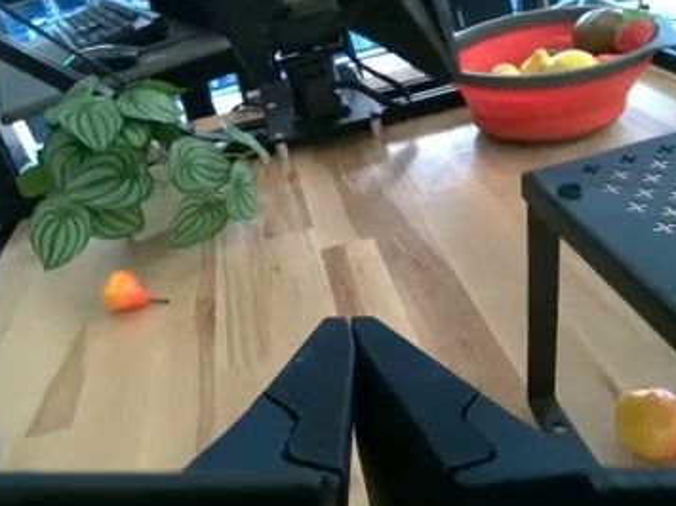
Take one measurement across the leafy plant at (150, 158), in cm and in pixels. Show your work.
Real span ~ 21.4 cm
Edge pixels: (17, 182), (255, 140)
Span in the image = sqrt((255 - 17)**2 + (182 - 140)**2) = 242 px
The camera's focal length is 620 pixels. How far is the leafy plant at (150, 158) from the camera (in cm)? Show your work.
Distance from the camera = focal length * real span / span in the image = 620 * 21.4 / 242 = 54.8 cm
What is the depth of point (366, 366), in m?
0.086
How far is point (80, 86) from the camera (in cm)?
55.7
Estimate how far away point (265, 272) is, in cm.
49.6
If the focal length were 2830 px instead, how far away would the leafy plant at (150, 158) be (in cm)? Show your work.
Distance from the camera = focal length * real span / span in the image = 2830 * 21.4 / 242 = 250.3 cm
